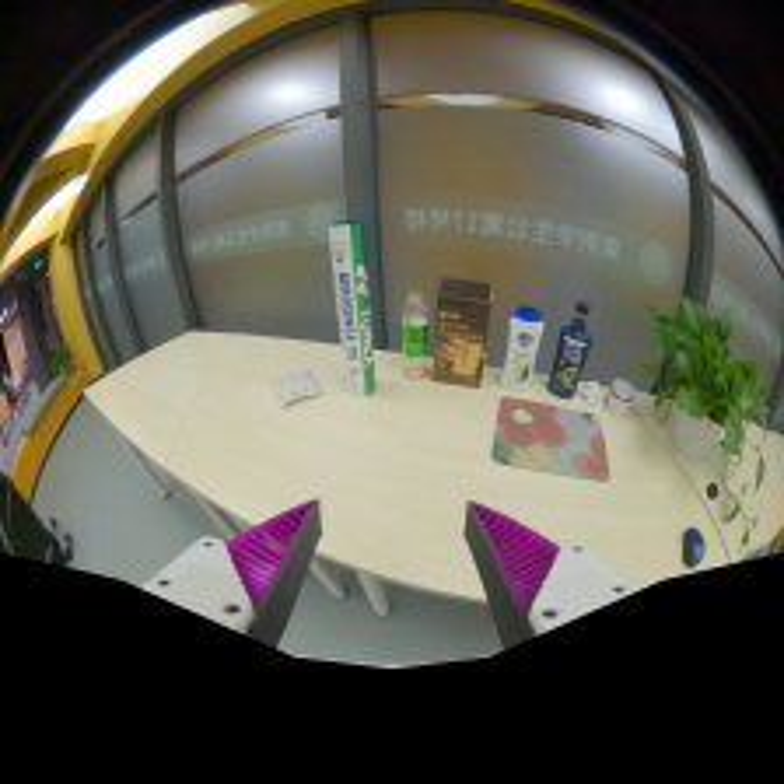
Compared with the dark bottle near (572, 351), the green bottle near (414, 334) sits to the left in the photo.
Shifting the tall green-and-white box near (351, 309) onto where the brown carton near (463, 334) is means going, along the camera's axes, 23.5 cm to the right, 3.5 cm down and 6.7 cm forward.
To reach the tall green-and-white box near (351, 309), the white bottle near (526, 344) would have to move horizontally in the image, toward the left.
